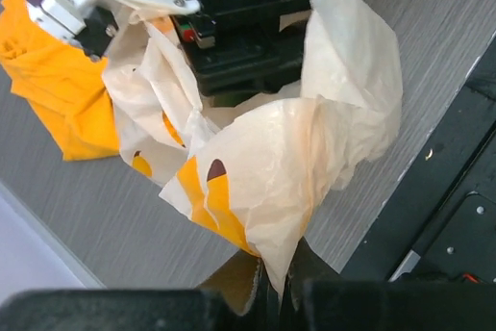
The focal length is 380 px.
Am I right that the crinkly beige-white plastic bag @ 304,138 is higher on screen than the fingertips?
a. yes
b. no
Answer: a
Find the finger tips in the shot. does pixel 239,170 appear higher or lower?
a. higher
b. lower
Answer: a
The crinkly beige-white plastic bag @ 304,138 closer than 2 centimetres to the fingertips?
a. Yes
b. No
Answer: b
